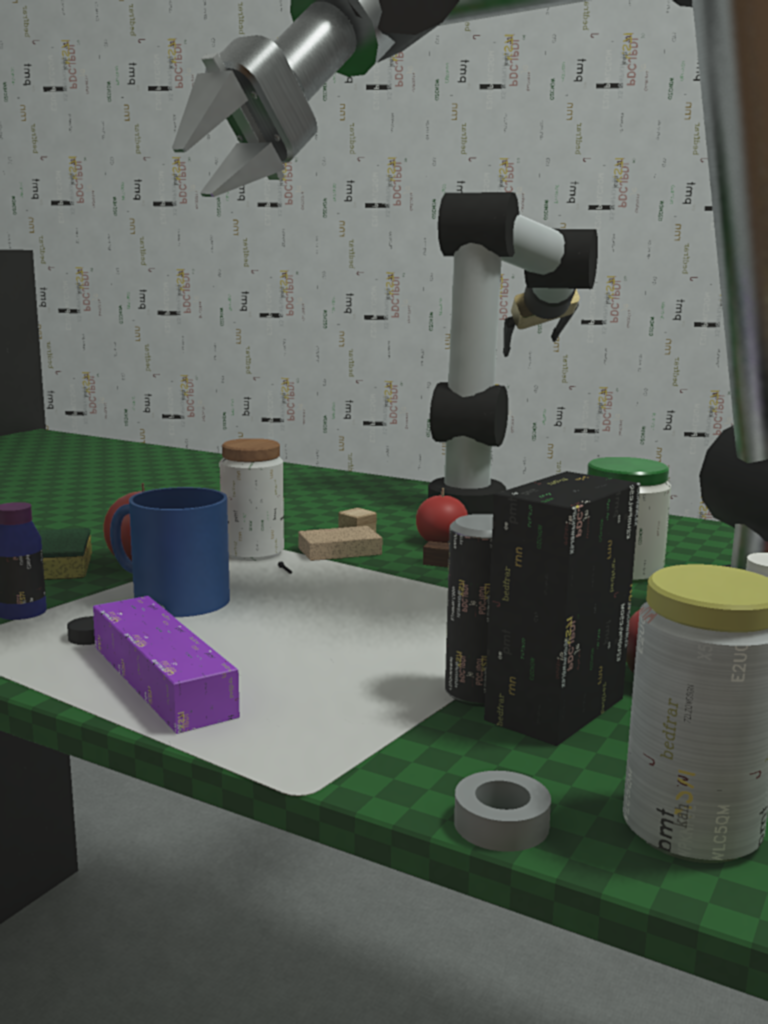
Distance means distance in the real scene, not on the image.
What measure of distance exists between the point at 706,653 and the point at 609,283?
2.866 metres

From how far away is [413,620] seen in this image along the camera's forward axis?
2.927 feet

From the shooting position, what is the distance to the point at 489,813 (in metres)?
0.550

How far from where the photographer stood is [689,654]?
20.09 inches

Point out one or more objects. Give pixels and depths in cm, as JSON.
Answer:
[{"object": "box", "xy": [559, 602], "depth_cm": 64.3}]

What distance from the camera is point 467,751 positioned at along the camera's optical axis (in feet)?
2.160

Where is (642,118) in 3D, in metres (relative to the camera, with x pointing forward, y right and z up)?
(3.063, 0.802, 1.221)

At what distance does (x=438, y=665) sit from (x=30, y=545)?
37.6cm

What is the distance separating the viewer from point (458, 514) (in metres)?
1.105

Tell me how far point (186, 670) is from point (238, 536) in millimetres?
372

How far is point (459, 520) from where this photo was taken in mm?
714

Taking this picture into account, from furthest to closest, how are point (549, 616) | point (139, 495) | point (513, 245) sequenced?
point (513, 245)
point (139, 495)
point (549, 616)

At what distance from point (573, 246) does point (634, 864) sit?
35.24 inches

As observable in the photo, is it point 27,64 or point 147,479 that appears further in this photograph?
point 27,64

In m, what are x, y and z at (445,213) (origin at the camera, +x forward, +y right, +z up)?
(1.186, 0.074, 0.359)

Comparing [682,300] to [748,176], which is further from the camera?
[682,300]

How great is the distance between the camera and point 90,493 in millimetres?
1346

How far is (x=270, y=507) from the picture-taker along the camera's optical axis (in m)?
1.046
